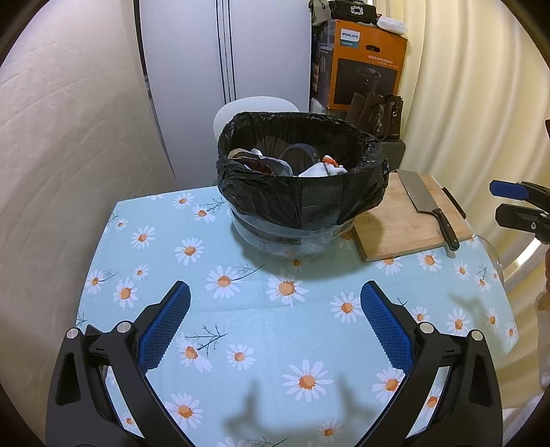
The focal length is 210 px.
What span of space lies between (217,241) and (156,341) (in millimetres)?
335

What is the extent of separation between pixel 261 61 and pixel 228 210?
1.041 metres

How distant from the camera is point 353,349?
25.8 cm

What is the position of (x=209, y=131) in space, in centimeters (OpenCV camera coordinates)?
(-42.6, -60.3, 124.9)

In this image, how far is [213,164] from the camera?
1.441 m

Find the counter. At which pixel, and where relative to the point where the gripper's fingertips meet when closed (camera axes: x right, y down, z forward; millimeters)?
[261, 344], offset (-18, 140, 141)

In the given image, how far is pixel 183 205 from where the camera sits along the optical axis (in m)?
0.468

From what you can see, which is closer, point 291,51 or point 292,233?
point 292,233

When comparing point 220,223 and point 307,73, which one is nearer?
point 220,223

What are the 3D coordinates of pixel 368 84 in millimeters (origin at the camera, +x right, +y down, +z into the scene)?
(503, -744, 866)

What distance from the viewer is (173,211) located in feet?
1.494

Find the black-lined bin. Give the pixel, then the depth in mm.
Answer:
[299, 179], 216 mm

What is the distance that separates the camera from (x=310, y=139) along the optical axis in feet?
1.331

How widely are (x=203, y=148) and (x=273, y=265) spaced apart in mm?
1235

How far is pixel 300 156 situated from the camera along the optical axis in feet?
1.422

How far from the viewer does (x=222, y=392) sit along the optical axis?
8.64 inches

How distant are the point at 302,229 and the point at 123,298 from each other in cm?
34.9

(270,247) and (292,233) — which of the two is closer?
(292,233)

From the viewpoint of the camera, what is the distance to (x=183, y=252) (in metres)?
0.379
